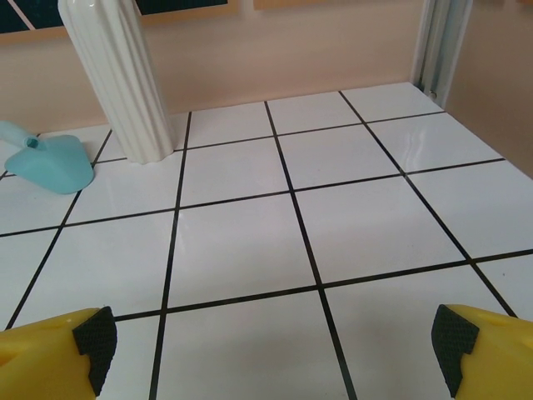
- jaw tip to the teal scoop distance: 323 millimeters.
